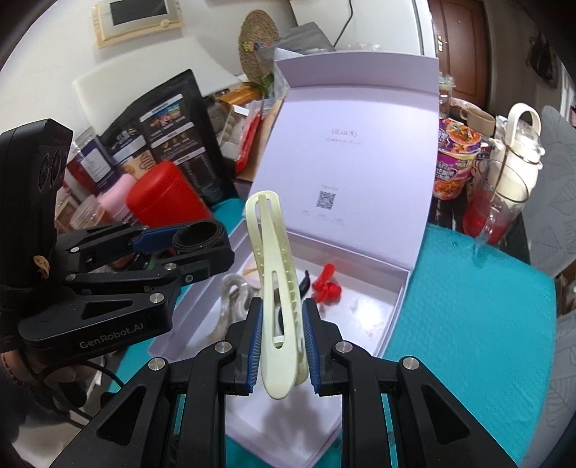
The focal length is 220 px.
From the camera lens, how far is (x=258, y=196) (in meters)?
0.125

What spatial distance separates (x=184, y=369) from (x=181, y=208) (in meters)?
0.278

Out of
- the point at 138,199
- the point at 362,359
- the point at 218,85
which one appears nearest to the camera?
the point at 362,359

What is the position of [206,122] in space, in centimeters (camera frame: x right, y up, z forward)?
(-12.2, 19.7, 30.0)

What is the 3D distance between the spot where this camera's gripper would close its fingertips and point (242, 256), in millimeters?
195

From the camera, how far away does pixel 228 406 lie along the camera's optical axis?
0.202m

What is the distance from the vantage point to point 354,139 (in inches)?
8.94

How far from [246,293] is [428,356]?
0.220m

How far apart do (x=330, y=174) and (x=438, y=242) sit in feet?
0.555

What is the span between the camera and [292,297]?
11.5cm

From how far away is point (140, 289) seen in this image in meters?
0.093

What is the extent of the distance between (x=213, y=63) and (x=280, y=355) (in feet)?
2.034

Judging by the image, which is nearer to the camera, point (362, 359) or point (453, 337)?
point (362, 359)

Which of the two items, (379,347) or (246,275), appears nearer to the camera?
(379,347)

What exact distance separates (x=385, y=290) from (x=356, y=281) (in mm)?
37

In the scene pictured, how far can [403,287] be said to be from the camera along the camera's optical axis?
0.651 feet

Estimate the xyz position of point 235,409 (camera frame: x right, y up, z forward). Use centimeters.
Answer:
(-5.4, -18.6, 19.8)

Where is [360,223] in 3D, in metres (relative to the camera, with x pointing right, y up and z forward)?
(0.079, 0.023, 0.217)

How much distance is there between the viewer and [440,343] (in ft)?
0.591

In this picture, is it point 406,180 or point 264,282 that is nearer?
point 264,282

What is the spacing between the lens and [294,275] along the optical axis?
0.122 metres

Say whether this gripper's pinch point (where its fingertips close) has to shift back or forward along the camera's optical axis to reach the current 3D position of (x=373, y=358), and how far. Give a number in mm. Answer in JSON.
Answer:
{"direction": "back", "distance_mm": 57}

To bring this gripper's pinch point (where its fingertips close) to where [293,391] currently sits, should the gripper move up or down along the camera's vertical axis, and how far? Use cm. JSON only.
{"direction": "down", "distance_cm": 11.9}

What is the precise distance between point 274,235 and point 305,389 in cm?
17.7

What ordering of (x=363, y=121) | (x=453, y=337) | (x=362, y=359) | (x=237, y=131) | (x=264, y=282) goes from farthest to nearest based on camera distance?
(x=237, y=131) → (x=363, y=121) → (x=453, y=337) → (x=264, y=282) → (x=362, y=359)

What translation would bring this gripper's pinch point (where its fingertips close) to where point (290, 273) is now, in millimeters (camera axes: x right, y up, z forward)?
(3, 21, -8)

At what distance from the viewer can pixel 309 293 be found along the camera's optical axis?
265 millimetres
